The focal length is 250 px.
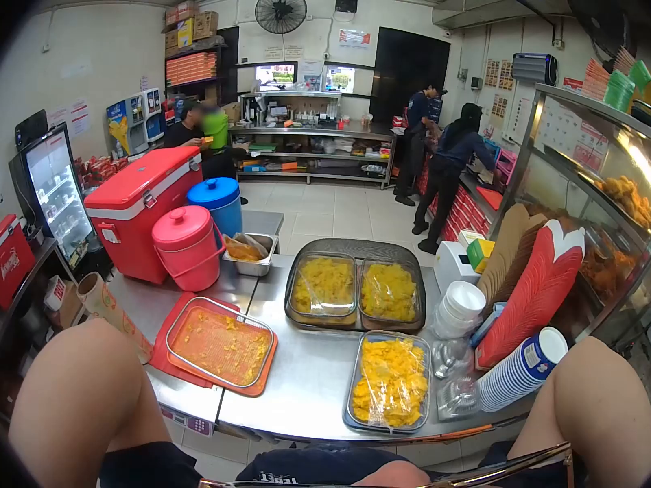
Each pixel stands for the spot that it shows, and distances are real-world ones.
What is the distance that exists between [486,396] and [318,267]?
0.711 m

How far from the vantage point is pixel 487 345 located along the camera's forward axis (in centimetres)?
58.1

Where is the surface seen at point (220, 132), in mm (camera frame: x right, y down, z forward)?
(-1261, -1319, 2603)

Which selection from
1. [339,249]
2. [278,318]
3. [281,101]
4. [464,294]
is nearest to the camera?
[464,294]

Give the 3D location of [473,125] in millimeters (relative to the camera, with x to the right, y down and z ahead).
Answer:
(1183, -974, 1613)

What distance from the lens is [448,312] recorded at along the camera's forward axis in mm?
663

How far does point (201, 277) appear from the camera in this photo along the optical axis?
83.6cm

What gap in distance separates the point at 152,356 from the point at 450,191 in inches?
83.71

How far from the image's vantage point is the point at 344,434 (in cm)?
52.0

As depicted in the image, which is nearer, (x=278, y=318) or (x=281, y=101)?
(x=278, y=318)

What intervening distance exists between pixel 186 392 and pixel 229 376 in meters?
0.151

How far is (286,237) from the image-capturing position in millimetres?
2392

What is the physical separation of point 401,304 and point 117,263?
1060 mm

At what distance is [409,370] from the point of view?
594mm

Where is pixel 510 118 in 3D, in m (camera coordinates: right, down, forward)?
(1.818, -1.268, 1.759)

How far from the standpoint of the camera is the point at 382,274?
0.882 meters

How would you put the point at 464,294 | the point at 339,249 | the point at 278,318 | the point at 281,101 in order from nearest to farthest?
the point at 464,294
the point at 278,318
the point at 339,249
the point at 281,101

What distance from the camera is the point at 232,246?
804 millimetres

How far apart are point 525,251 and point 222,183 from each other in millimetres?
1032

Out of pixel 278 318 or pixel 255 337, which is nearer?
pixel 255 337

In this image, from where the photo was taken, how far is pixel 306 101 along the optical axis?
3.122m

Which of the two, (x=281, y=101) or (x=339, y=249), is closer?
(x=339, y=249)

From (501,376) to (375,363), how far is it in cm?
35.4
